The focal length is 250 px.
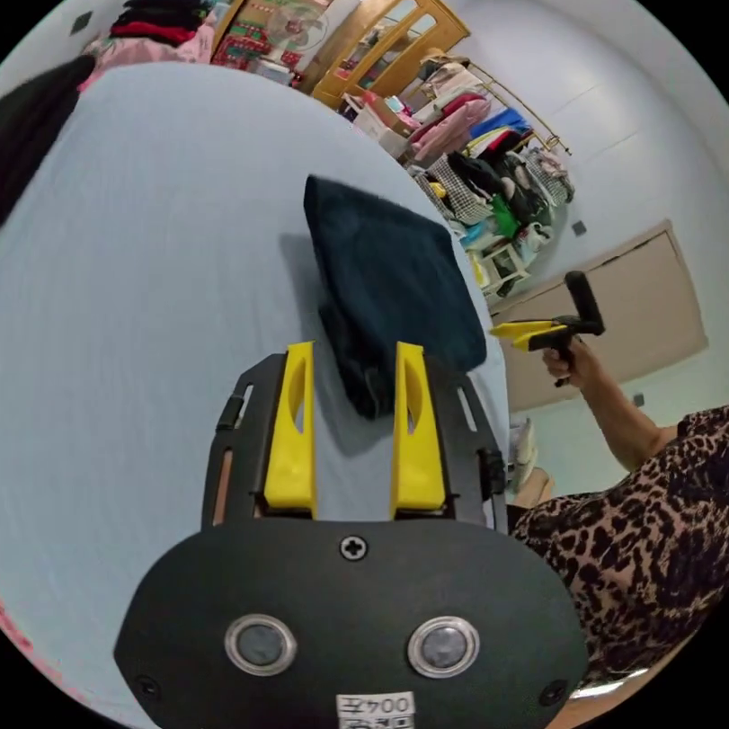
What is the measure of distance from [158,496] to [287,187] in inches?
16.36

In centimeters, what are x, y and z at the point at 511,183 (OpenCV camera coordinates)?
(102.4, -121.6, 130.9)

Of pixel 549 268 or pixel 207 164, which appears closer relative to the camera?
pixel 207 164

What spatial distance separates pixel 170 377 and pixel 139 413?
0.041m

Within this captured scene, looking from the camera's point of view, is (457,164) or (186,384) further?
(457,164)

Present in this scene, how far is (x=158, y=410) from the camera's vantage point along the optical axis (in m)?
0.163

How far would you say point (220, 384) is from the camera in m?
0.204

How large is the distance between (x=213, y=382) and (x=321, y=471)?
13.4 centimetres

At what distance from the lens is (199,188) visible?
0.226 m

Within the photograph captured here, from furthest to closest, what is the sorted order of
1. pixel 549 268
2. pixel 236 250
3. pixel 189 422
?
pixel 549 268, pixel 236 250, pixel 189 422

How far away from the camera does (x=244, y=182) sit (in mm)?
271

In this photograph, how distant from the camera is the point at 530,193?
128.9cm

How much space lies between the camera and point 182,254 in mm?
202

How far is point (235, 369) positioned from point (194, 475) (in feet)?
0.331

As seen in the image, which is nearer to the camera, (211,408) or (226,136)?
(211,408)

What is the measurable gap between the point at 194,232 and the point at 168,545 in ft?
0.991

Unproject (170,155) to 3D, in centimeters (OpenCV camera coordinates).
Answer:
(-25.8, -27.7, 20.2)

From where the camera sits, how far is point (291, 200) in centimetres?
31.7

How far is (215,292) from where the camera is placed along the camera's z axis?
220 mm

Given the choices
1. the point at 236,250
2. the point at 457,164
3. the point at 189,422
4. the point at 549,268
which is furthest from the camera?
the point at 549,268

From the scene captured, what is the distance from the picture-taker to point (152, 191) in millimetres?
185

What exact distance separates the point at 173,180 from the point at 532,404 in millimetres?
2690

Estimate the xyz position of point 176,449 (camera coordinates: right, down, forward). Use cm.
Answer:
(-15.0, 7.1, 16.5)
